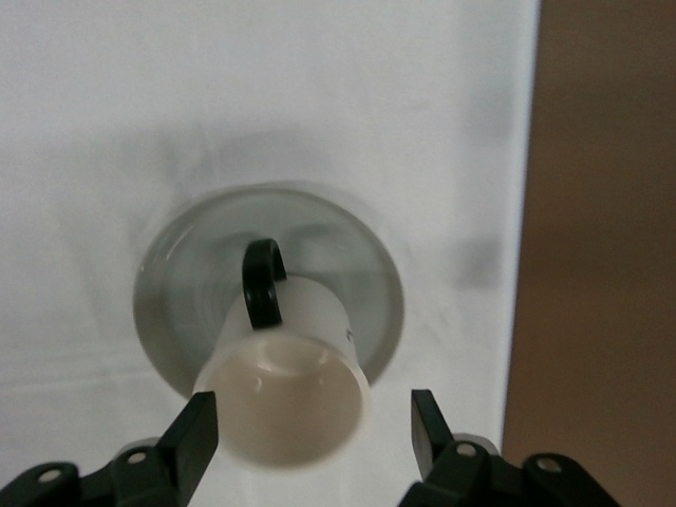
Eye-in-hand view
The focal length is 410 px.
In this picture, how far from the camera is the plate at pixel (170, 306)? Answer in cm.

28.3 cm

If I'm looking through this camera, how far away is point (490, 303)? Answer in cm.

30.1 cm

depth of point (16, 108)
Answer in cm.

24.3 cm

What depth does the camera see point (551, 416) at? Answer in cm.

34.1 cm

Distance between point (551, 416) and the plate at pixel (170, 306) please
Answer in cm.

31.8 cm

